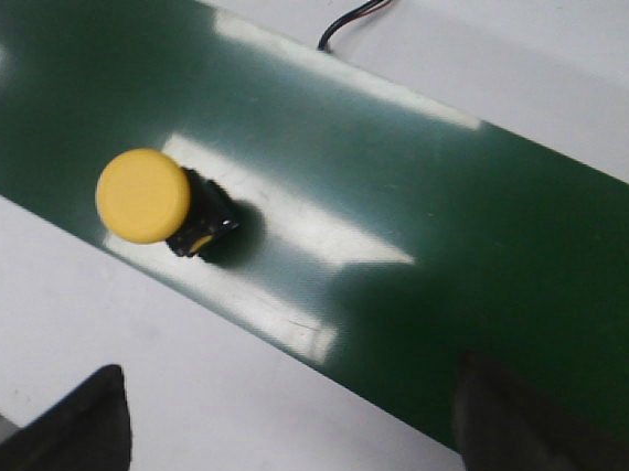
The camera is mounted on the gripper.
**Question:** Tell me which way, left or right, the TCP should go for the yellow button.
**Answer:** left

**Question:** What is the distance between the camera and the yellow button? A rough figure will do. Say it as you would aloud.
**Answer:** twenty centimetres

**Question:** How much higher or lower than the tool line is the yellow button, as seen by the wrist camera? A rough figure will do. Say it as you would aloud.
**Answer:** up by two centimetres

